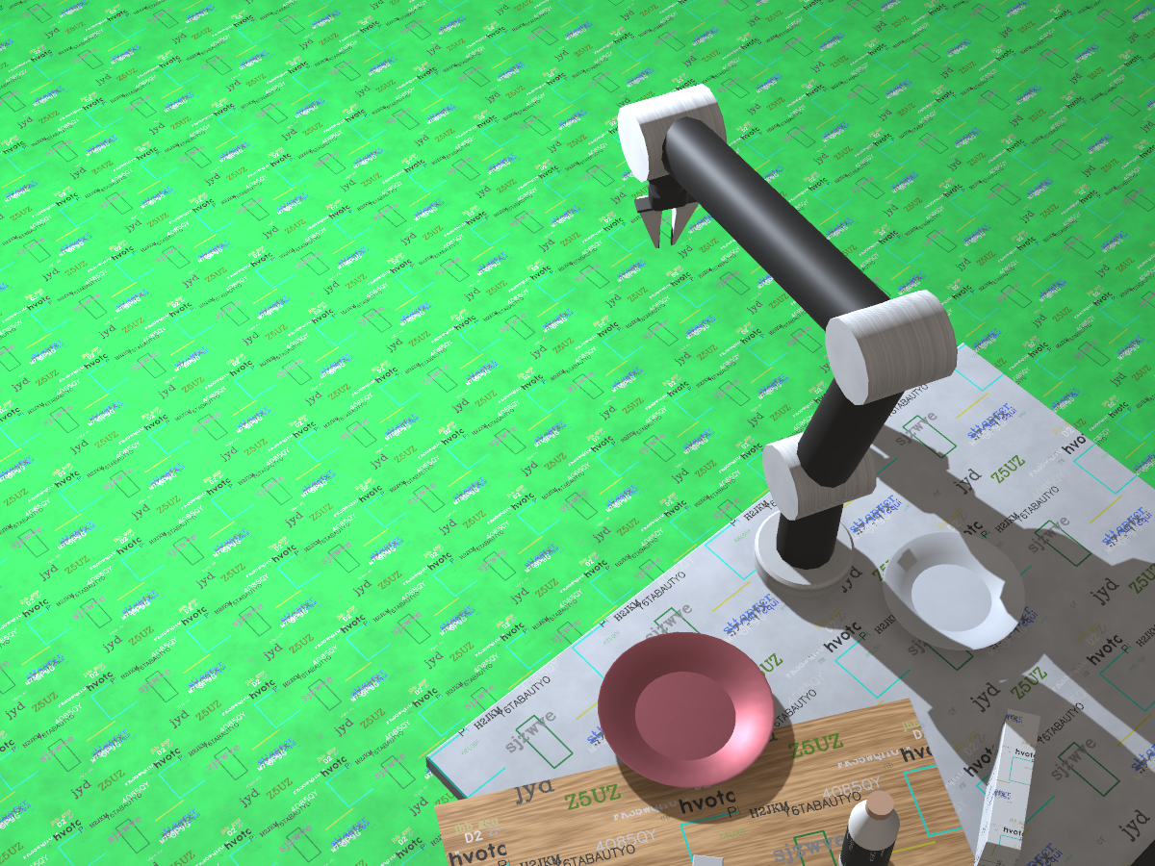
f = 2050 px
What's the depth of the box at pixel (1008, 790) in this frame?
Depth: 2.33 m.
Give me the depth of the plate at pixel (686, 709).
2.49 m from the camera.
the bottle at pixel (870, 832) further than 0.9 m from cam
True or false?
True.
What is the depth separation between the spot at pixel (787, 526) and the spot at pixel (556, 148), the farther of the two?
The gap is 1.73 m.
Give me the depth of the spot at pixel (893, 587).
Its depth is about 2.59 m.
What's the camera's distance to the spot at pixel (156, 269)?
I'd say 4.05 m.
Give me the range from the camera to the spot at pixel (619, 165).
Roughly 4.24 m from the viewpoint.
